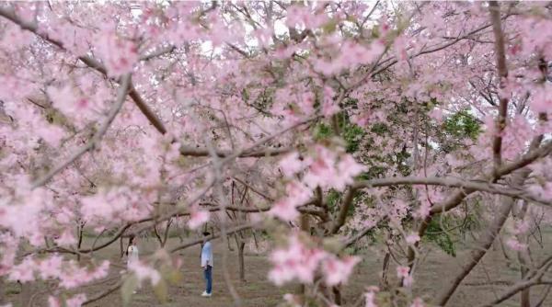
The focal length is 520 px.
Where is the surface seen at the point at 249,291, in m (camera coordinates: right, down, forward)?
(-0.64, 3.40, 12.66)

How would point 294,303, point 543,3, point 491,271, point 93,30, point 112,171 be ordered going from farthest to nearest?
point 491,271 → point 112,171 → point 93,30 → point 543,3 → point 294,303

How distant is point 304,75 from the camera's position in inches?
153

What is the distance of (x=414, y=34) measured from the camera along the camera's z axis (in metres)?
5.44

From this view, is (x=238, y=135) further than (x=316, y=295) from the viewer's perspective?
Yes

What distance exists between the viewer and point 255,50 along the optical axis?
206 inches

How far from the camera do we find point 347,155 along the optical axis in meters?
1.86

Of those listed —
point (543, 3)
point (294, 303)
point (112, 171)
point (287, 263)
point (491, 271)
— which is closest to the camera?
point (287, 263)

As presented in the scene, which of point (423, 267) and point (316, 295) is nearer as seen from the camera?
point (316, 295)

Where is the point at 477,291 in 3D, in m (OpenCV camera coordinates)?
(5.00, 3.43, 12.75)

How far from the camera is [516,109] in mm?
6734

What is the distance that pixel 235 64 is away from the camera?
4844 mm

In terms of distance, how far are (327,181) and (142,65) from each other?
2.63m

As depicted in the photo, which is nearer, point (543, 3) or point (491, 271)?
point (543, 3)

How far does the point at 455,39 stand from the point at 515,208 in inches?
187

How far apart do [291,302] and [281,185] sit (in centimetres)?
54

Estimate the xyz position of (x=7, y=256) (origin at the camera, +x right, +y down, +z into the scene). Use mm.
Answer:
(-1555, 600, 2986)

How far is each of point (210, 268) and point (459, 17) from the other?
7.83m

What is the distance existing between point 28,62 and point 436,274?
44.8 ft

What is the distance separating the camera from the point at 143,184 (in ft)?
7.90

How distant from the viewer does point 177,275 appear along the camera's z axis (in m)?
1.84

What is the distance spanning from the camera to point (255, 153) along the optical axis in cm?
277

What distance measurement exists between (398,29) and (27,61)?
482 cm
